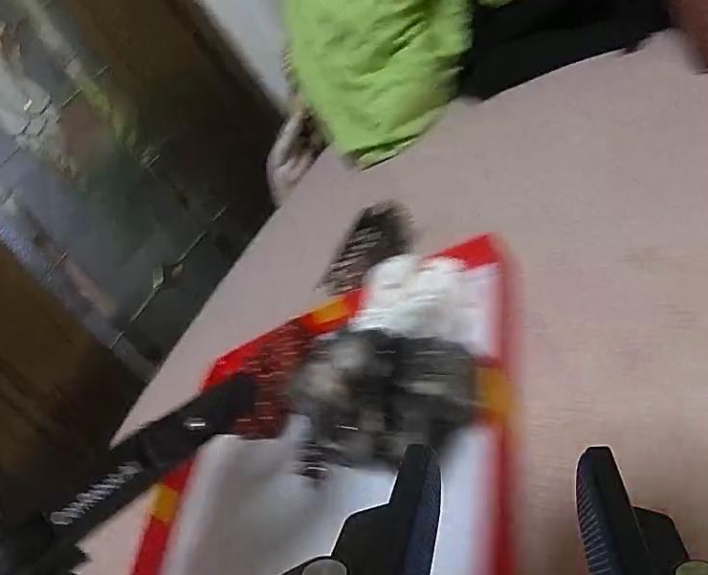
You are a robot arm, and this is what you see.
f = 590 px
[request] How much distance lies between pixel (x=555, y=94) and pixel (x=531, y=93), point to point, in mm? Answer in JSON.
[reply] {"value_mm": 34}
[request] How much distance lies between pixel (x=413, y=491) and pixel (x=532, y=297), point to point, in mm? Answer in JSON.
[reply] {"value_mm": 260}
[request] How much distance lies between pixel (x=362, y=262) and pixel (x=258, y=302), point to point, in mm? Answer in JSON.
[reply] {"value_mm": 192}
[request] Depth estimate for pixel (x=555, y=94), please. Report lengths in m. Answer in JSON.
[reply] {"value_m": 0.51}
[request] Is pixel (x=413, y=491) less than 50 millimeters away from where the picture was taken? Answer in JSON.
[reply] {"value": false}
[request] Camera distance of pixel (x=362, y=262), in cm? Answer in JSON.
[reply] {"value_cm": 45}
